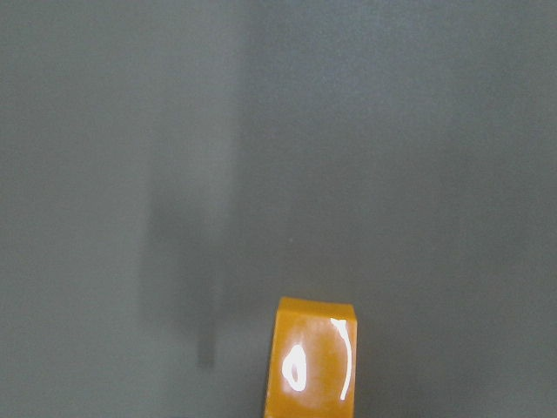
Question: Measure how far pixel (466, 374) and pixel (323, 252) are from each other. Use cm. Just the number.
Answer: 7.9

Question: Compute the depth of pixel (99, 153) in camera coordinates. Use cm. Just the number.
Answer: 17.6

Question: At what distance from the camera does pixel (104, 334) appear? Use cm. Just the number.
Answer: 18.2

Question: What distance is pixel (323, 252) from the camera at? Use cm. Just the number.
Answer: 17.1

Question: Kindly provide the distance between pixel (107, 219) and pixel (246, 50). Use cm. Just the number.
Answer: 9.5

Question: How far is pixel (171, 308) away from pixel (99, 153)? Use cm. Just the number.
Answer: 7.5

